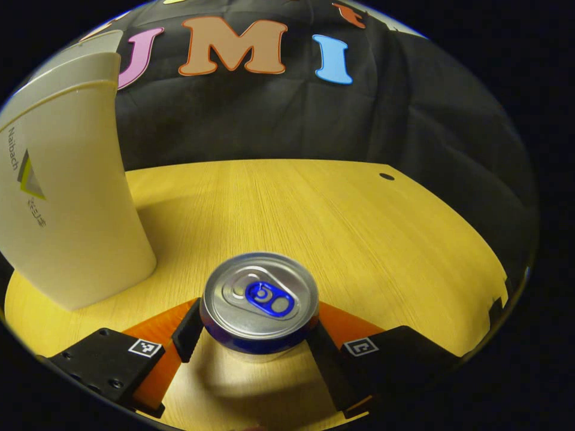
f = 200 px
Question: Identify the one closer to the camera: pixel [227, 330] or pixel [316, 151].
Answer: Pixel [227, 330]

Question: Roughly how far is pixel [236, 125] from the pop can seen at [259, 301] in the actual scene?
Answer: 58.4 cm

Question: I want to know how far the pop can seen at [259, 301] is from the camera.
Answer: 8.8 cm

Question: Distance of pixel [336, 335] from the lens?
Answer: 8.7 cm

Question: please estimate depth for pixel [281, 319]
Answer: 8.4 cm

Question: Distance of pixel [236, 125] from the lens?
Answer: 51.6 cm

